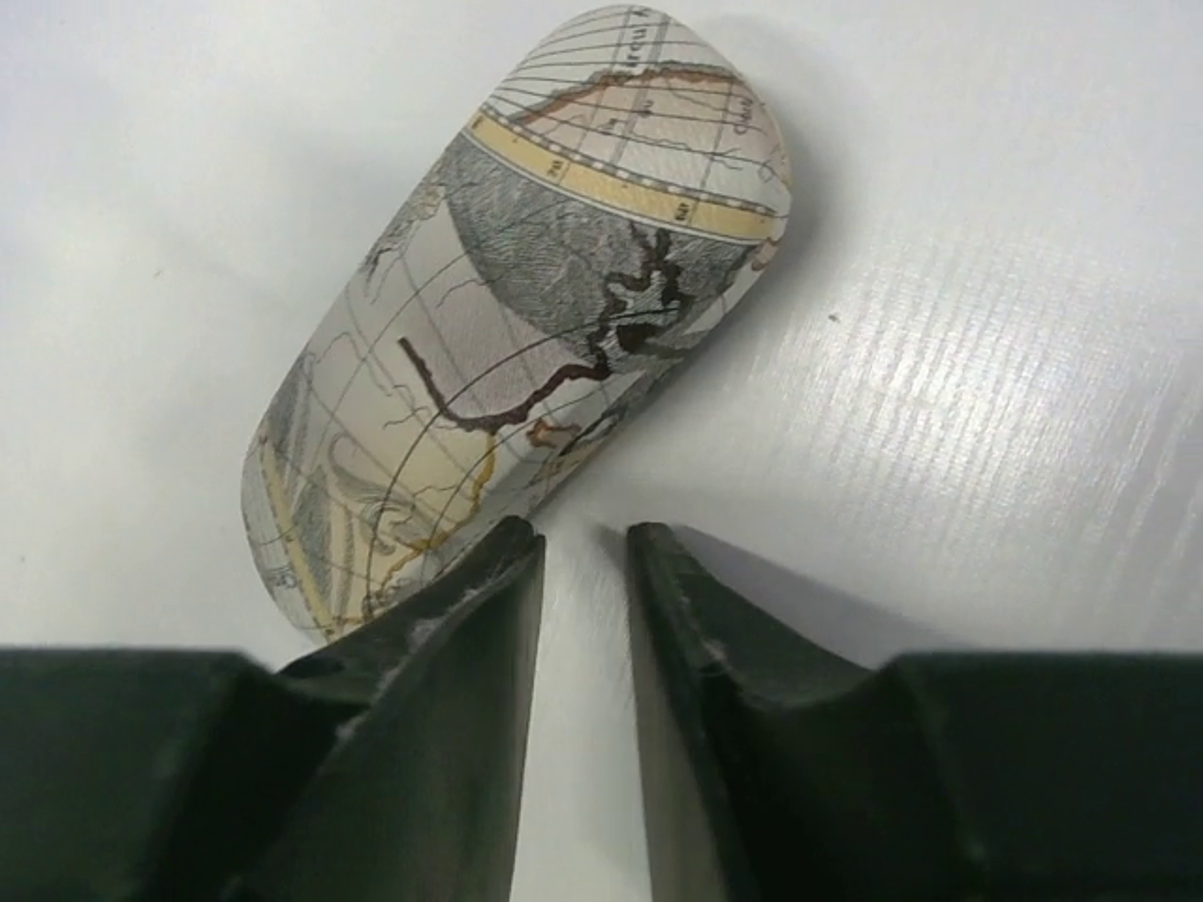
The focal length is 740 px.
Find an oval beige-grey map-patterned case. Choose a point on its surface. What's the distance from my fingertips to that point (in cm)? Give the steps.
Where the fingertips would meet: pixel (584, 537), depth ≈ 14.9 cm
Oval beige-grey map-patterned case: pixel (598, 215), depth ≈ 12.4 cm
Ahead = object depth - fingertip depth = 12.4 - 14.9 = -2.5 cm
Right of the fingertips ≈ 0.3 cm
Down from the fingertips ≈ -5.7 cm
Total distance = √(ahead² + right² + down²) = √((-2.5)² + 0.3² + (-5.7)²) = 6.2 cm
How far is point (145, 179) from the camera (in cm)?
29.1
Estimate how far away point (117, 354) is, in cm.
29.9
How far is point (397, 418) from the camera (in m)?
0.146
